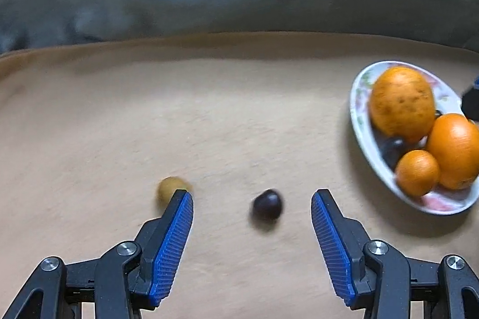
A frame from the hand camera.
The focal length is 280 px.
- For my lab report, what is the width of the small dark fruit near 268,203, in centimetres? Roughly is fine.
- I'd estimate 2 centimetres.
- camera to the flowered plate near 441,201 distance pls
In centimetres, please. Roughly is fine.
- It's roughly 20 centimetres from the lens.
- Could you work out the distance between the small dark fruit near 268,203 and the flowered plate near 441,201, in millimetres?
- It's about 160 millimetres.
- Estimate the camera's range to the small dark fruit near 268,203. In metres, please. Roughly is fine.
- 0.19 metres, roughly.
